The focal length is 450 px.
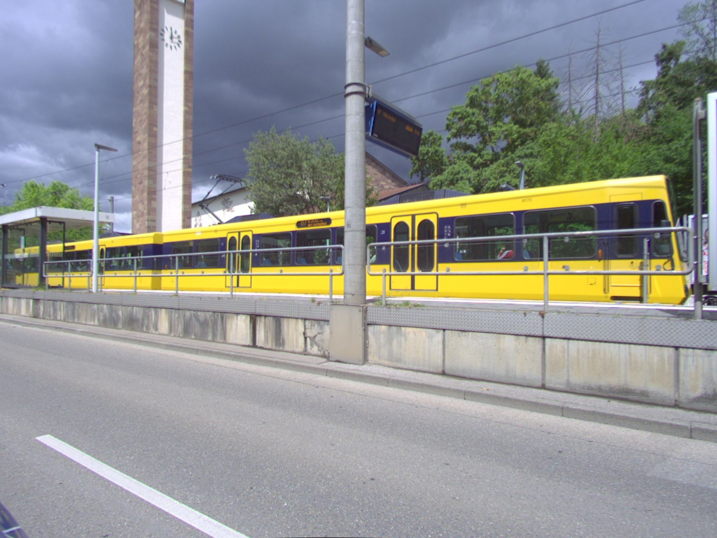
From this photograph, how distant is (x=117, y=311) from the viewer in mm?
10724

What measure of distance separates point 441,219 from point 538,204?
240 cm

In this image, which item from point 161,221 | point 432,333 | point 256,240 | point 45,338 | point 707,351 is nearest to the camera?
point 707,351

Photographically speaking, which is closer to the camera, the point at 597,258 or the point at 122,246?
the point at 597,258

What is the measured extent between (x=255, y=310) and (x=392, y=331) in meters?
2.81

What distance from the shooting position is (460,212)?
1163 centimetres

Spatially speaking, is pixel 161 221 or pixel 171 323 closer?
pixel 171 323

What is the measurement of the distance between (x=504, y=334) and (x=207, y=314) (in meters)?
5.70

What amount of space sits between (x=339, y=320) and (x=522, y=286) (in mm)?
5718

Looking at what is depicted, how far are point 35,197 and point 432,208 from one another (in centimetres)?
5267

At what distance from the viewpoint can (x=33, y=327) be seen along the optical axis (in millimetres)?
12160

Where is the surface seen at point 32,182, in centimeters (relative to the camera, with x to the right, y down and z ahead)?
(-3836, -989, 5020)

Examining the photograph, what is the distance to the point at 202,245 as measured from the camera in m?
20.6

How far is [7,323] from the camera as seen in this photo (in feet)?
43.9

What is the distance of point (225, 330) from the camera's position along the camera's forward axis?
8.33 metres

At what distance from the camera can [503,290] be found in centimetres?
1095

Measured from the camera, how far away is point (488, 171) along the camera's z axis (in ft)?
75.7

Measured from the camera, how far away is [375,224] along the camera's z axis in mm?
13082

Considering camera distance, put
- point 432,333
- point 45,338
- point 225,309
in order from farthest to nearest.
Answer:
1. point 45,338
2. point 225,309
3. point 432,333

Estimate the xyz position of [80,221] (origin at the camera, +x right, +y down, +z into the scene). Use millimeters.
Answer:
(-9589, -1587, 14818)

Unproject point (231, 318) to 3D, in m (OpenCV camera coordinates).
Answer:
(-2.38, 0.89, 8.24)

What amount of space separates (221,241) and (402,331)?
488 inches

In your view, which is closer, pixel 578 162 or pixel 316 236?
pixel 316 236
